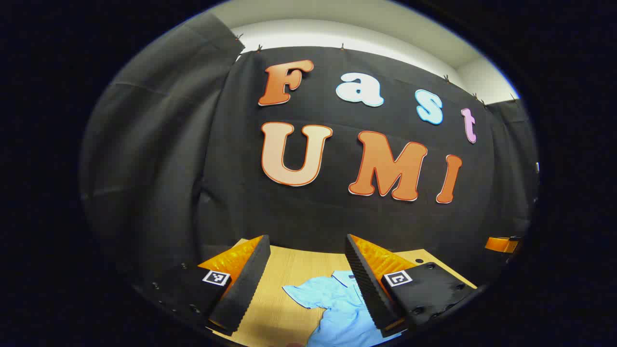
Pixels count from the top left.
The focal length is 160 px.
- Please compute the straight-line distance between the pale wooden table at (299, 270) and the point at (357, 90).
- 98.3 centimetres
- Need the farther of the pale wooden table at (299, 270) and the point at (315, 290) from the camera.
- The pale wooden table at (299, 270)
- Along the optical axis, what's the offset from the point at (225, 268) to the point at (211, 183)?
- 56.6 centimetres
- I'd like the distance from the camera to the point at (357, 90).
- 62.9 centimetres
- Calculate the distance from the point at (211, 183) to the point at (319, 234).
- 60.3 centimetres
